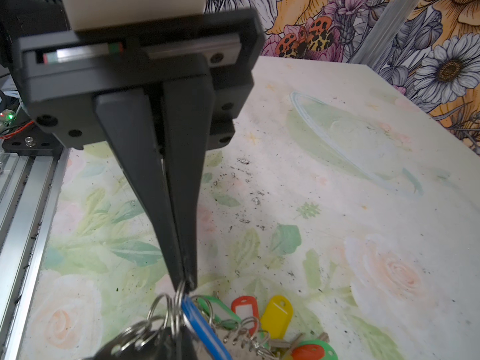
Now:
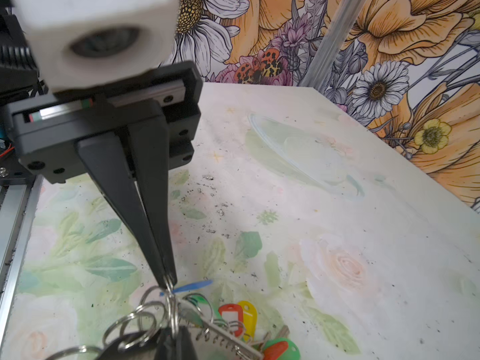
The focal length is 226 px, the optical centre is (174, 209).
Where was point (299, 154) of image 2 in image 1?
[347, 142]
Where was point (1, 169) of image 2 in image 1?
[29, 138]
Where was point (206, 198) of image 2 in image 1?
[241, 183]
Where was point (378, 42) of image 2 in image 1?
[459, 10]
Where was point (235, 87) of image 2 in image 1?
[276, 60]
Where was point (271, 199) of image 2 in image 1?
[313, 190]
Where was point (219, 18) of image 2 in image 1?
out of view
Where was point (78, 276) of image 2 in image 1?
[104, 257]
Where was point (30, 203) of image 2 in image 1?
[56, 176]
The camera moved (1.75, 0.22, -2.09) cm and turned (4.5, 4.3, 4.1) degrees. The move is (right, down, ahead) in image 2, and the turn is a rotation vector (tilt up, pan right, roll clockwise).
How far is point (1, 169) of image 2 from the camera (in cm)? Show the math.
Match in image 1: (29, 138)
Lens distortion: small
Corrected for the turn = (29, 138) rotated by (-4.5, -4.3, -4.1) degrees = (3, 165)
Parallax in y = 165 - 169 = -4 px, too small to triangulate
Depth by eye ~ 30.4 cm
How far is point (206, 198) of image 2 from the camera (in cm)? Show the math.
Match in image 1: (241, 183)
Lens distortion: small
Corrected for the turn = (241, 183) rotated by (-4.5, -4.3, -4.1) degrees = (221, 197)
Parallax in x = 221 - 206 = 15 px
Pixels from centre = 221 - 174 = 47 px
Depth = (focal length * move right - pixels from centre * move ahead) / parallax = (226 * 1.75 - 47 * (-2.09)) / 15 = (395.5 - (-98.23)) / 15 = 493.73 / 15 = 32.9 cm
